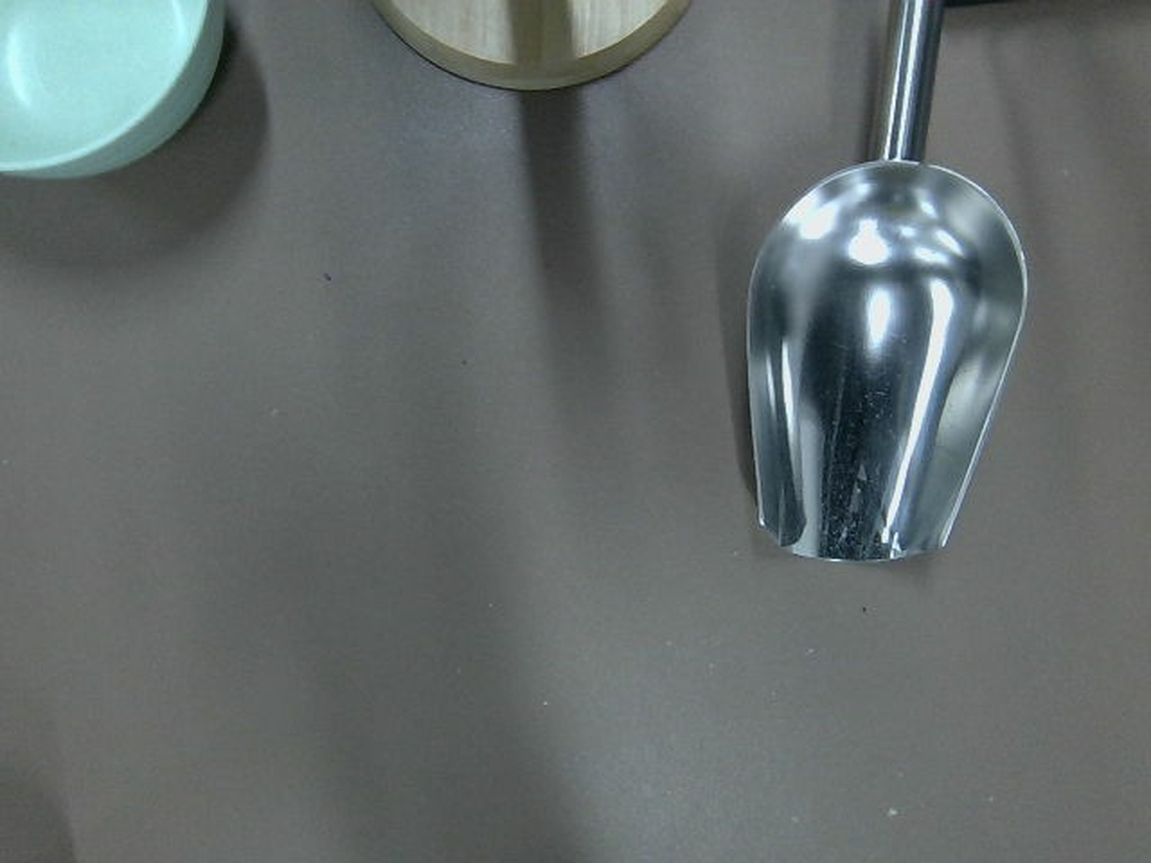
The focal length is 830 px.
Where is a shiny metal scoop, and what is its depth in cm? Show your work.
Pixel: (889, 295)
Endpoints: (764, 242), (1021, 326)
Size in pixels = sqrt((1021 - 764)**2 + (326 - 242)**2) = 270 px
True size ~ 9.7 cm
Distance from the camera = focal length * true size / size in pixels = 830 * 9.7 / 270 = 29.8 cm
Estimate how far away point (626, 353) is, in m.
0.33
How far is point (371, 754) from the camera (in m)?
0.33
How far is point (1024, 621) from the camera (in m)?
0.33
